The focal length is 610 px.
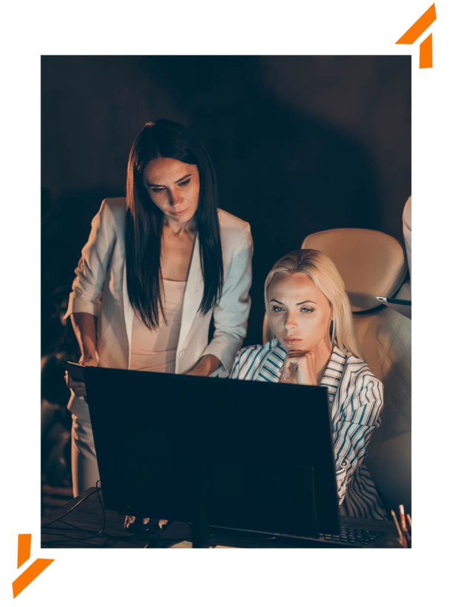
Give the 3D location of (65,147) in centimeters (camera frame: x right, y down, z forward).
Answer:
(-81, -79, 306)

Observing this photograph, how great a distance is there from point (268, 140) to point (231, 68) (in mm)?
396

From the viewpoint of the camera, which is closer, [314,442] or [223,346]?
[314,442]

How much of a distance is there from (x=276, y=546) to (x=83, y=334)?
4.51ft

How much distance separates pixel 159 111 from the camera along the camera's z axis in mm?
2975

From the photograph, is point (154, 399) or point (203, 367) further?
point (203, 367)

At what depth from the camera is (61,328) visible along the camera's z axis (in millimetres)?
3100

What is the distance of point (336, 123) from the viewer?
2895mm

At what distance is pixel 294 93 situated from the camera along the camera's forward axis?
9.55 feet

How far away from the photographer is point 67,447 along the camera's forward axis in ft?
10.3

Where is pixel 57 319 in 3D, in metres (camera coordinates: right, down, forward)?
(-0.86, 0.08, 3.10)

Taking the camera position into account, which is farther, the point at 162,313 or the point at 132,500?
the point at 162,313

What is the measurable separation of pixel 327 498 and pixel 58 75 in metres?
2.37

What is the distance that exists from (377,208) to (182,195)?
929mm

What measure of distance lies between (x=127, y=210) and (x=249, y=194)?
2.00 feet

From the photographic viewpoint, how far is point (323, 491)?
2.09 metres

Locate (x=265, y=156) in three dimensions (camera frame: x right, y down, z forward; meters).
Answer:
(0.19, -0.71, 2.92)

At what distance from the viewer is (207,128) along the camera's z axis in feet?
9.64

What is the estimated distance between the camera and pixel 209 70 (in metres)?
2.96

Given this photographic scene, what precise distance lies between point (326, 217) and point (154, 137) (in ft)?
3.00

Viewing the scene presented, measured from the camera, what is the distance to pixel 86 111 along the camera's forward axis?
10.0 ft
